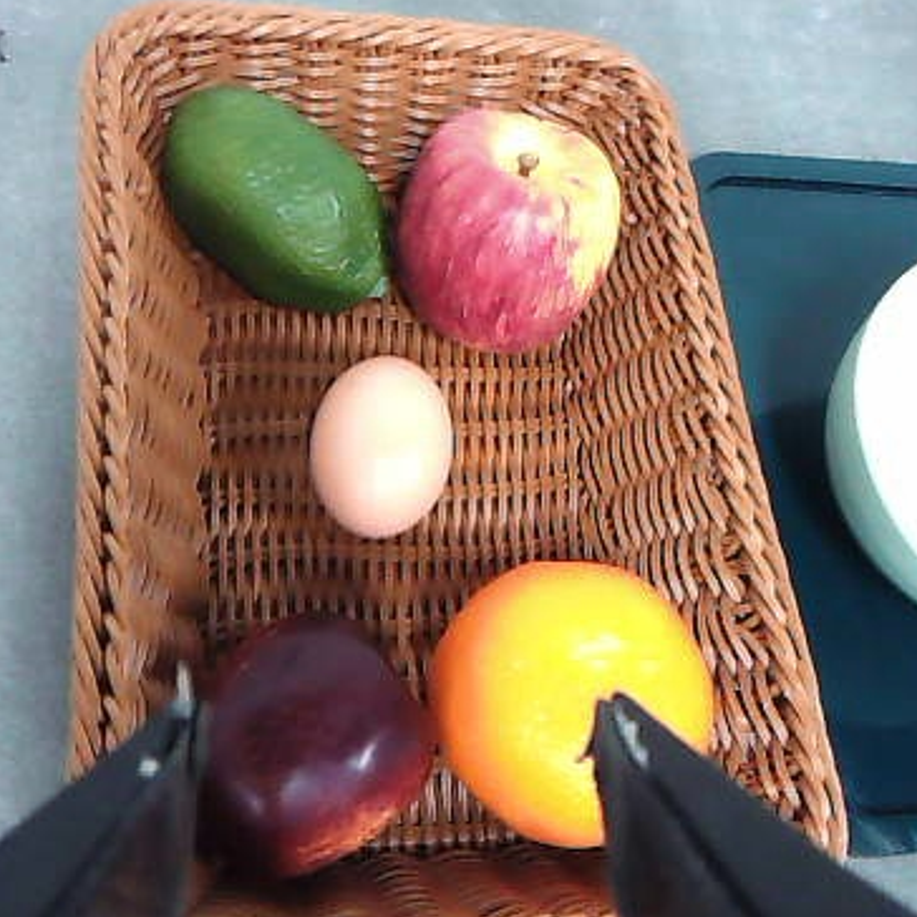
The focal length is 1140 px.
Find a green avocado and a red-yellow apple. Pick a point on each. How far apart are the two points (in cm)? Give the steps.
Green avocado: at (268, 195), depth ≈ 35.2 cm
Red-yellow apple: at (510, 207), depth ≈ 34.3 cm
Gap across the image ≈ 7.4 cm
Depth gap = 35.2 − 34.3 = 0.9 cm
Straight-line distance = √(gap across the image² + depth gap²) = √(7.4² + 0.9²) = 7.5 cm
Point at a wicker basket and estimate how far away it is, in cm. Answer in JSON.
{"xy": [605, 444], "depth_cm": 38.8}
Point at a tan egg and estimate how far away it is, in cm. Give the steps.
Position in the image: (381, 432)
Edges: (381, 358), (381, 537)
Apparent size = 537 − 358 = 179 px
Actual size ≈ 5.7 cm
Distance = focal length × actual size ÷ apparent size = 1140 × 5.7 ÷ 179 = 36.3 cm
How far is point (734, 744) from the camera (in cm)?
32.7
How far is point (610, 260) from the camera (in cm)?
40.4
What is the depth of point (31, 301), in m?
0.391
